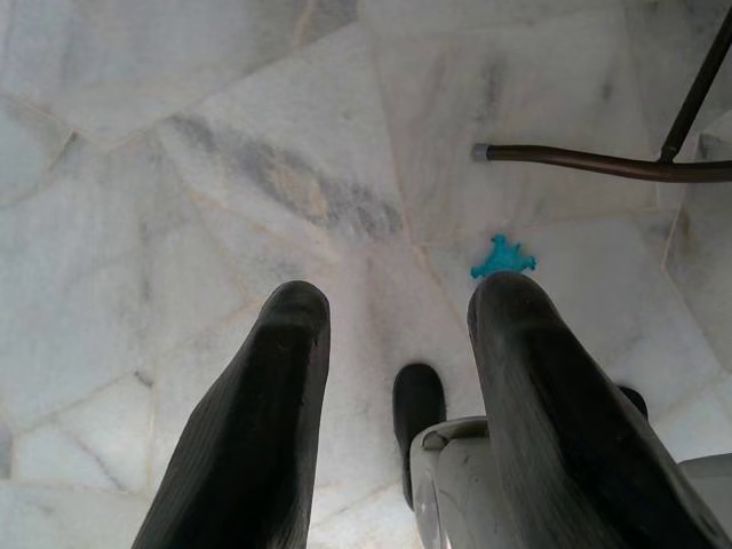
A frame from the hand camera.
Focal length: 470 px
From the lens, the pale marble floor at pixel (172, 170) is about 68 centimeters away.
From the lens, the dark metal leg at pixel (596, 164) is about 58 centimeters away.
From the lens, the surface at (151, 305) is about 65 centimeters away.
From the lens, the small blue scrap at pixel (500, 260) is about 64 centimeters away.
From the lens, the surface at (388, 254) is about 64 centimeters away.
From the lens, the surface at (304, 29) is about 69 centimeters away.
